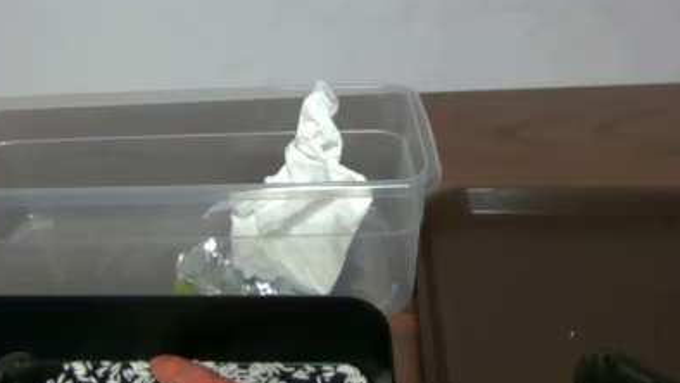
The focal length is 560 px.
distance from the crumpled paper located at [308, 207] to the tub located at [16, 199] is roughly 14.9 centimeters
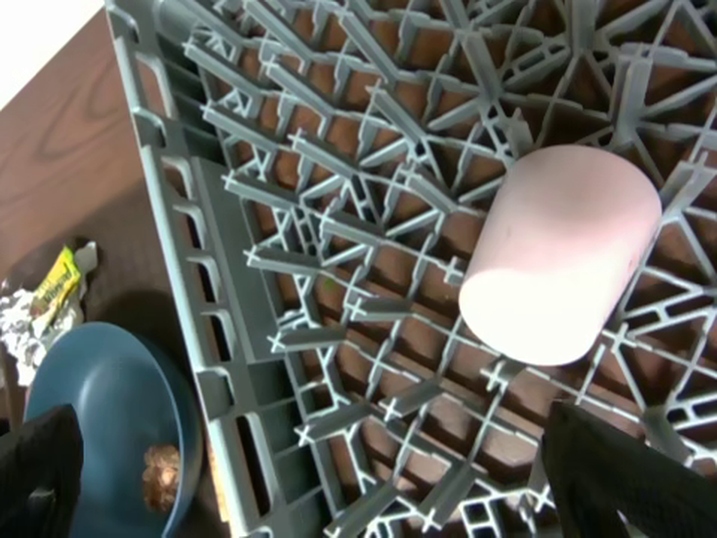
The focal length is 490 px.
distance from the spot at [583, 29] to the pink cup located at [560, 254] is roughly 15.9 centimeters
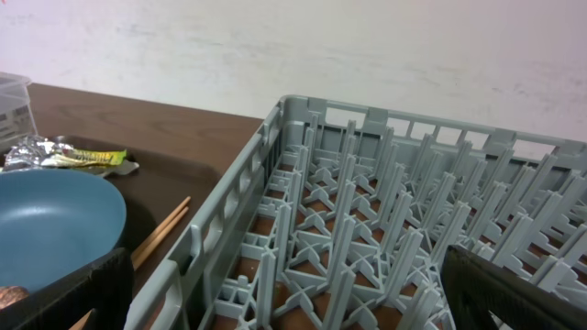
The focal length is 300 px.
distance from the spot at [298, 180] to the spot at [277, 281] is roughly 11.7 centimeters
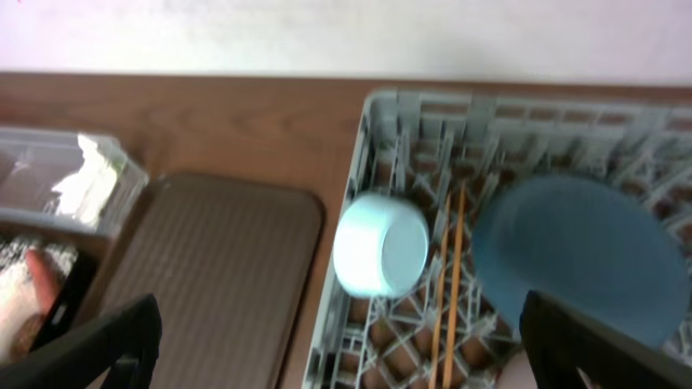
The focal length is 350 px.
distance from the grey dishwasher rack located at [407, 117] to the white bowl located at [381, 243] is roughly 22.1 centimeters
